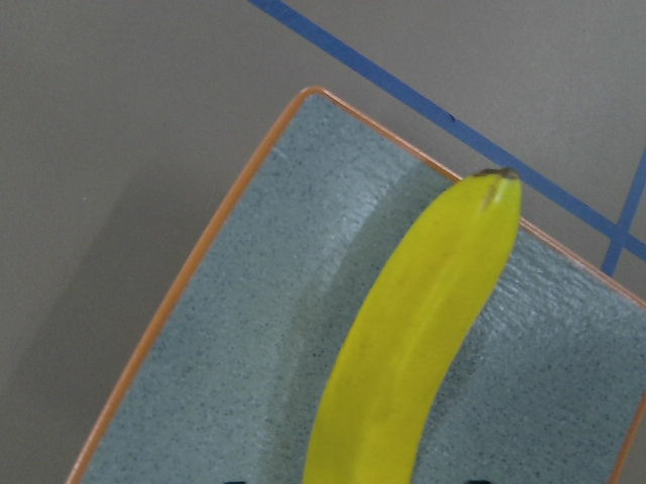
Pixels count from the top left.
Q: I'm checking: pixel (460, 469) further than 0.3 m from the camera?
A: no
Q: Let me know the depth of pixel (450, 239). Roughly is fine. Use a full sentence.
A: The picture puts pixel (450, 239) at a depth of 0.17 m.
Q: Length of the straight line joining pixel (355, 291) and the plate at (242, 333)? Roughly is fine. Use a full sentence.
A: The real-world distance between pixel (355, 291) and the plate at (242, 333) is approximately 0.05 m.
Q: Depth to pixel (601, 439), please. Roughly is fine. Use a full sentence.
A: Along the camera's viewing axis, pixel (601, 439) is 0.22 m out.
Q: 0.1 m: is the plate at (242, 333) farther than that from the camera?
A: yes
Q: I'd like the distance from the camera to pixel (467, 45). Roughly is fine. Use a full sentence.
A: Pixel (467, 45) has a depth from the camera of 0.27 m.
